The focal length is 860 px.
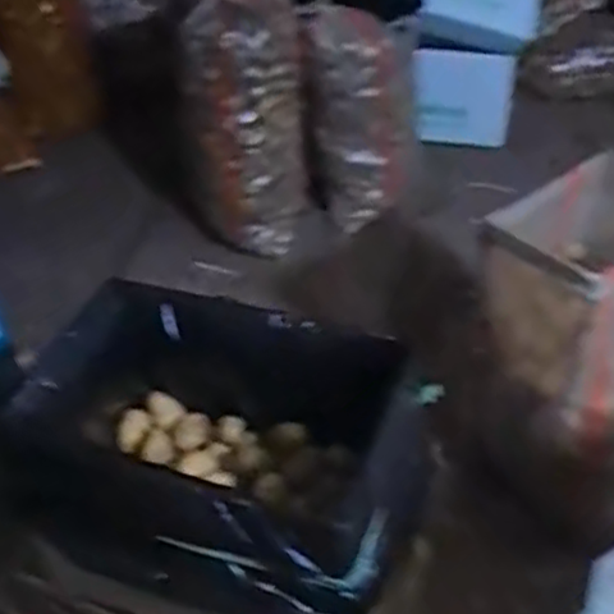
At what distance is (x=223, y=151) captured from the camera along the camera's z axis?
193.9 cm

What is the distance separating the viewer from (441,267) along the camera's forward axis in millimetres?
2043

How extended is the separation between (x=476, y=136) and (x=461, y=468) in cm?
128.7

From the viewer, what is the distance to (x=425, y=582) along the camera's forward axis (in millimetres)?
1184

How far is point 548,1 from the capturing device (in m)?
2.343

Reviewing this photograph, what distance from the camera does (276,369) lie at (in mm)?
1108

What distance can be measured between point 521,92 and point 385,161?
69.7 cm

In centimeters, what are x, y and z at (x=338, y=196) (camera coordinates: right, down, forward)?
(7.5, -26.5, 204.0)

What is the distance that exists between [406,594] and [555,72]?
70.34 inches

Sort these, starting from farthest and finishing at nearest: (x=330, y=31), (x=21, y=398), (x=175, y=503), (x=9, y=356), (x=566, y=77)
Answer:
1. (x=566, y=77)
2. (x=330, y=31)
3. (x=9, y=356)
4. (x=21, y=398)
5. (x=175, y=503)

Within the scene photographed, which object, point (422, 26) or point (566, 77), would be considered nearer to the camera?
point (422, 26)

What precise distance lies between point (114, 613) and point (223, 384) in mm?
293

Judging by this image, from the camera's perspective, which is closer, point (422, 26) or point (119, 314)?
point (119, 314)

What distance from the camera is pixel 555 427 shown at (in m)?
1.242

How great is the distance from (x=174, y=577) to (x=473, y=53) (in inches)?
69.98

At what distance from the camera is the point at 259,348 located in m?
1.073

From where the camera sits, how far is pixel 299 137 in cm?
204.1

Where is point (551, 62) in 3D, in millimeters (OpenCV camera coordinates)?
(713, -713, 2445)

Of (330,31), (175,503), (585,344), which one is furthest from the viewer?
(330,31)

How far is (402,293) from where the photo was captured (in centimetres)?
204.8

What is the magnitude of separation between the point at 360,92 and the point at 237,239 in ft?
1.501

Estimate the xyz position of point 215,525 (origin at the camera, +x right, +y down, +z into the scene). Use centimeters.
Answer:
(-8.4, 20.1, 79.9)

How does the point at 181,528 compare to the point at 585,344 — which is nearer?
the point at 181,528
